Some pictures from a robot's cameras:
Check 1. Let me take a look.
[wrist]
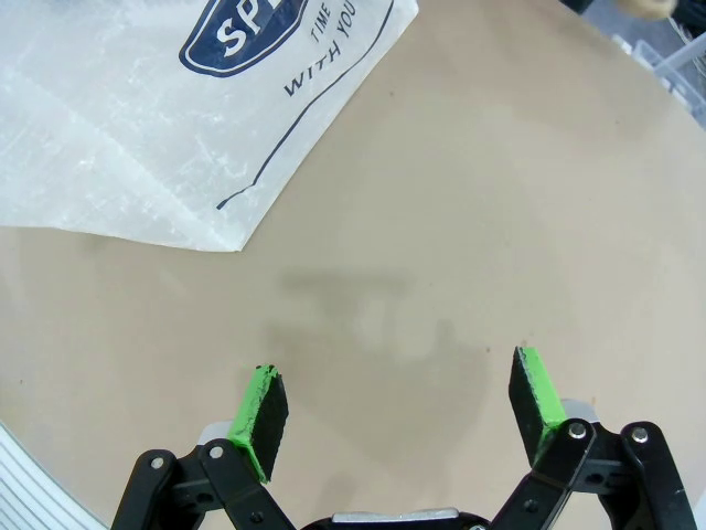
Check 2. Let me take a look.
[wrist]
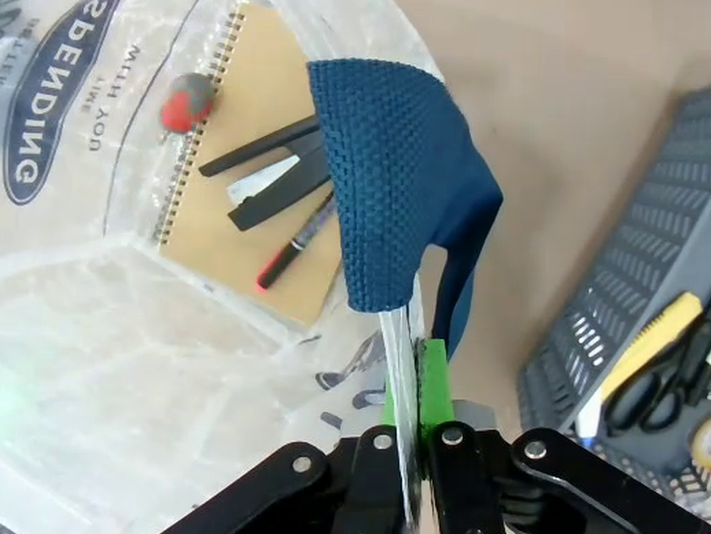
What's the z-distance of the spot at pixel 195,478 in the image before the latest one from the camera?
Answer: 9.3 centimeters.
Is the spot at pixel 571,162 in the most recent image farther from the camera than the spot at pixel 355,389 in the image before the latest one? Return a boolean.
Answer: True
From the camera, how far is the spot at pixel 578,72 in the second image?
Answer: 29.7 centimeters.
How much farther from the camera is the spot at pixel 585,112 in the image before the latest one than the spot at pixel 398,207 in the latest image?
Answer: 18.7 centimeters.
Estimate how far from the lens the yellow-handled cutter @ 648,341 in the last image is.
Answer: 29.8 centimeters.
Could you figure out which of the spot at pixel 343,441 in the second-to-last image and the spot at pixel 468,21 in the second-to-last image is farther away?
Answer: The spot at pixel 468,21 in the second-to-last image.
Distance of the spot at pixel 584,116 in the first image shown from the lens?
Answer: 28.1 centimeters.
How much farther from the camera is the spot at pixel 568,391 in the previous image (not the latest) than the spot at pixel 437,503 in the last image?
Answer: 16.3 centimeters.
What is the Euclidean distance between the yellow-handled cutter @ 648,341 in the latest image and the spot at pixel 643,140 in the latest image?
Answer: 13.7 centimeters.
